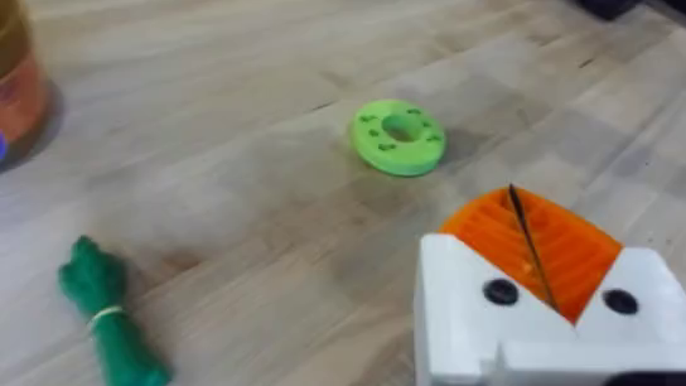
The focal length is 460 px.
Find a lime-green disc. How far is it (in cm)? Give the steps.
Position in the image: (396, 134)
Edge pixels: (354, 116), (439, 158)
Apparent span = √((439 - 354)² + (158 - 116)²) = 95 px
Actual span ≈ 8.8 cm
Depth = focal length · actual span / apparent span = 460 · 8.8 / 95 = 42.6 cm
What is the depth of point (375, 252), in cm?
35.7
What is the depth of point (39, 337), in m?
0.266
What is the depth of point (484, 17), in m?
0.672
